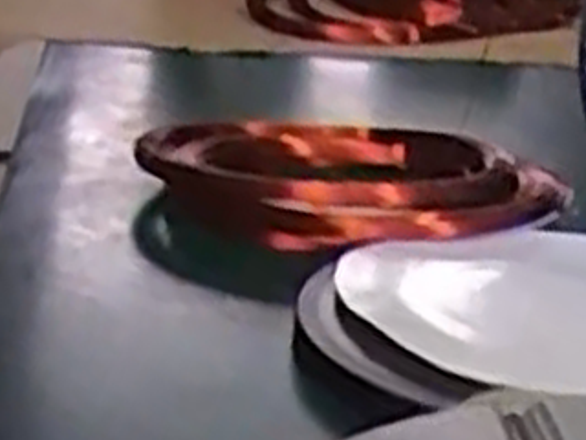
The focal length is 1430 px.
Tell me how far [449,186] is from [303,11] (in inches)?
21.12

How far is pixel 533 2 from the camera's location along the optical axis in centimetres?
130.2

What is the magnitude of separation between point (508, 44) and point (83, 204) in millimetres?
543

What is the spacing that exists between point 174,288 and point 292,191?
3.71 inches

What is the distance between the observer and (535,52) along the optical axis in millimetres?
1196

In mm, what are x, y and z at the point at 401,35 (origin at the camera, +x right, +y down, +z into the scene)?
(92, -155, 1204)

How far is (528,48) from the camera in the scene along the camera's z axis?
3.942 ft

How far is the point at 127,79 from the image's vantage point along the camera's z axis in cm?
111.7

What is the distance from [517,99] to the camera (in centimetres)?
110.8

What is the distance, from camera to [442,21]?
4.245 feet

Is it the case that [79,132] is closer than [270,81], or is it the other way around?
[79,132]

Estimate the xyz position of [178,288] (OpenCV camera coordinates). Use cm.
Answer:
(-5.5, 3.3, 68.9)

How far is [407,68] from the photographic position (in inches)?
46.39

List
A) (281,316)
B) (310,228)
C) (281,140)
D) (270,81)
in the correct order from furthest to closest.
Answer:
(270,81) > (281,140) > (310,228) > (281,316)

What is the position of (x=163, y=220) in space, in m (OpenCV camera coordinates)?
(-0.069, 0.000, 0.772)

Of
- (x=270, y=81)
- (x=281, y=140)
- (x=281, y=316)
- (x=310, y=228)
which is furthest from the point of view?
(x=270, y=81)

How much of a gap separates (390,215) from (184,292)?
123 millimetres

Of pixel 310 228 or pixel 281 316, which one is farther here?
pixel 310 228

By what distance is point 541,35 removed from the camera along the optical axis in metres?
1.24

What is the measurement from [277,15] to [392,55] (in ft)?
0.41

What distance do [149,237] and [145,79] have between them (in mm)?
390

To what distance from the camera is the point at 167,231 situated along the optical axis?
30.43 inches
